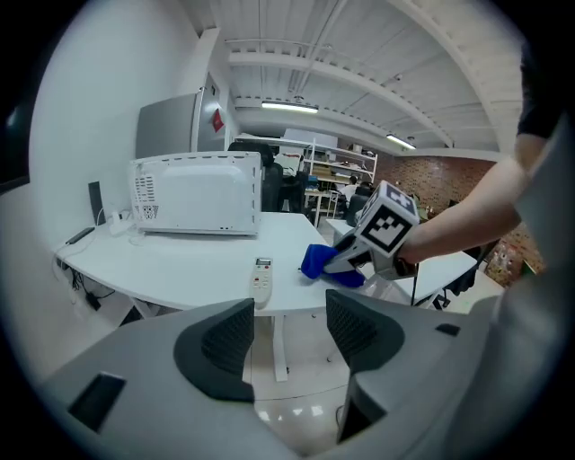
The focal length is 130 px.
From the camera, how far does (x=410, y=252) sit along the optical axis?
0.578 ft

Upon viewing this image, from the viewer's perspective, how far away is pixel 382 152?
4131mm

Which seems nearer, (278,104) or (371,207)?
(371,207)

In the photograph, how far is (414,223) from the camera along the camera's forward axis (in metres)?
0.135

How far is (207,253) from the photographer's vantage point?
0.330 meters

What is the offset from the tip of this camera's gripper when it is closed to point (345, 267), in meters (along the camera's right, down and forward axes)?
(0.099, 0.024, 0.135)

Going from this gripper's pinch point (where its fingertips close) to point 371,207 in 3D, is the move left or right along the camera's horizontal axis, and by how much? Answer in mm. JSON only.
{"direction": "right", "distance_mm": 97}

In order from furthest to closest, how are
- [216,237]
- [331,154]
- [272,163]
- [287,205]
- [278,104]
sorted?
[331,154] → [278,104] → [287,205] → [272,163] → [216,237]

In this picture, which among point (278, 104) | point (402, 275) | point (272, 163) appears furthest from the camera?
point (278, 104)

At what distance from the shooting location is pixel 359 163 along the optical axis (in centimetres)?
384.3

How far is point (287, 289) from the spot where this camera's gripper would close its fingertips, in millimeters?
160

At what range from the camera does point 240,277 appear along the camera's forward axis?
27.1 cm

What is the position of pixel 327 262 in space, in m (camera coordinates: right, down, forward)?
(0.078, 0.074, 0.271)

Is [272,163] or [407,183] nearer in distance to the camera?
[272,163]

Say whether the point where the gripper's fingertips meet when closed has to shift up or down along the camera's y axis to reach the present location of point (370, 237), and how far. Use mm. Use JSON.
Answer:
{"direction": "up", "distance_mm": 39}

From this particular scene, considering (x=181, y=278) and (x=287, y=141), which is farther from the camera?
(x=287, y=141)

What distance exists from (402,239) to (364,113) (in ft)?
14.025

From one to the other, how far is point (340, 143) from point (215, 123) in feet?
14.208

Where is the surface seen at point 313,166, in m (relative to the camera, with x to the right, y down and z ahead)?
(0.603, -1.564, 3.299)

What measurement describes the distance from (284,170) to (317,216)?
4.867 ft

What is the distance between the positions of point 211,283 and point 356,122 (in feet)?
15.280

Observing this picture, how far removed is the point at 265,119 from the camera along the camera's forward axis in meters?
3.067

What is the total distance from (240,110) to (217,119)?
3.178 metres

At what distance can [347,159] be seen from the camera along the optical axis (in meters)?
3.826

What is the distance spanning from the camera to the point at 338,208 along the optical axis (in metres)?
3.449

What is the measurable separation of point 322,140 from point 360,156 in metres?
1.281

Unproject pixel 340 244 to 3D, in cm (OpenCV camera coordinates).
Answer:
(11.5, 3.9, 29.2)
